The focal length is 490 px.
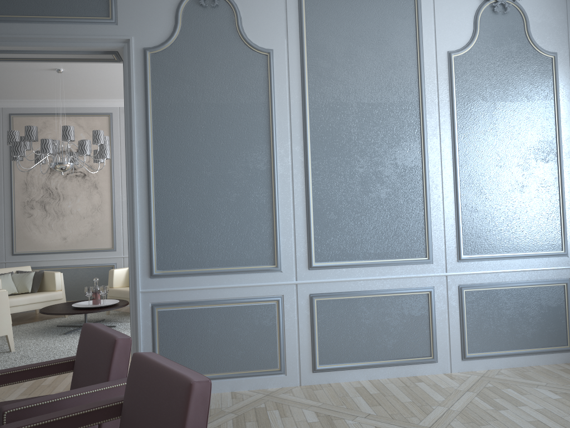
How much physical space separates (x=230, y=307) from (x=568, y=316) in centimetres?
235

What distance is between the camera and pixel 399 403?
282 centimetres

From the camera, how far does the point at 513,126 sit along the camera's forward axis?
3.44 m

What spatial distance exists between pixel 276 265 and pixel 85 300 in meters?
3.37

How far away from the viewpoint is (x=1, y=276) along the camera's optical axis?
5.69 metres

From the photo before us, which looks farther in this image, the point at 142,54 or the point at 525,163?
the point at 525,163

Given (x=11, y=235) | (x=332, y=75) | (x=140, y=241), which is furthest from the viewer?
(x=11, y=235)

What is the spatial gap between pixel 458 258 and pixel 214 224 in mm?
1660

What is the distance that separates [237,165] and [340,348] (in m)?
1.36

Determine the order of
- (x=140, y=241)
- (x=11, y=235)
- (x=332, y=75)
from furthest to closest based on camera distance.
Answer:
(x=11, y=235) → (x=332, y=75) → (x=140, y=241)

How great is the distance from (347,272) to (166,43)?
73.4 inches

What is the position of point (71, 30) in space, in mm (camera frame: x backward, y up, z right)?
(-3051, 1077, -1319)

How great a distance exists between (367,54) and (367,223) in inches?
44.7

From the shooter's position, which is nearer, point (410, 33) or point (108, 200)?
point (410, 33)

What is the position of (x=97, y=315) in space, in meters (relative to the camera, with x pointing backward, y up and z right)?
(-5.93, -1.32, -2.25)

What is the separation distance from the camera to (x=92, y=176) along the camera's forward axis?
257 inches

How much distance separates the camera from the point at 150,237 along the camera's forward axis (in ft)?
10.1

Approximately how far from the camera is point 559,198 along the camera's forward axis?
347 cm

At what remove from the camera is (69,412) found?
1.61 metres

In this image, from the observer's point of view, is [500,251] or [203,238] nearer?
[203,238]

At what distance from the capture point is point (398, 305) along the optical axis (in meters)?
3.28

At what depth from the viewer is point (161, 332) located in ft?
10.1

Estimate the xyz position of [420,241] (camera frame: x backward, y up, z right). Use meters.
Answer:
(-3.32, -0.24, 0.91)
